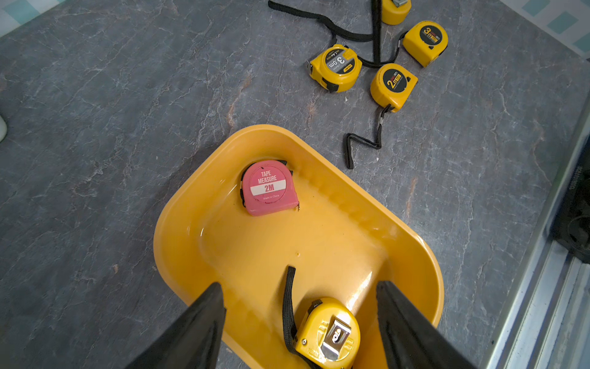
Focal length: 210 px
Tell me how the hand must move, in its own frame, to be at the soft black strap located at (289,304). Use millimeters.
left 9, then down 115, then forward 72
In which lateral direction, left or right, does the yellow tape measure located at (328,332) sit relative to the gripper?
right
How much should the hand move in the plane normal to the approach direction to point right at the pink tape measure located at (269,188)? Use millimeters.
left 32, then down 27
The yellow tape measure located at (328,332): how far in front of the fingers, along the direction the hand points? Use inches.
2.1
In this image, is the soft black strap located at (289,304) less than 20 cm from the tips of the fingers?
Yes.
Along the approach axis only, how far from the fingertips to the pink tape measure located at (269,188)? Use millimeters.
141
